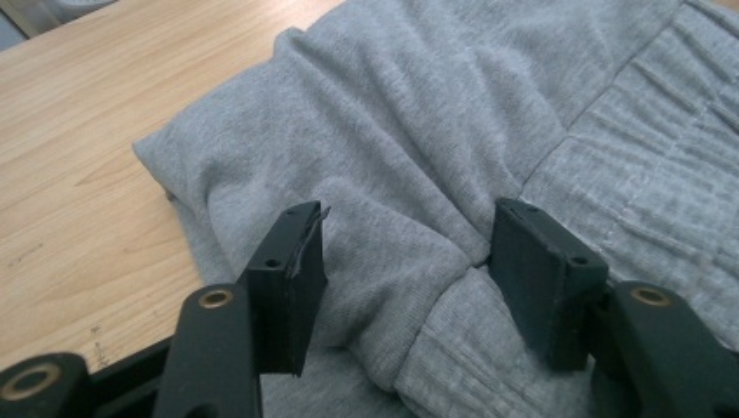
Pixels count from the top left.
Input: Report the depth value at point <633, 46>. Give it in cm.
Output: I'd estimate 14.4 cm.
Input: please estimate depth for point <461, 74>
Give it in cm.
Output: Maybe 13.2 cm.
Input: How far is point <499, 309> away from point <461, 74>? Give it in cm.
Output: Best guess: 8.4 cm.
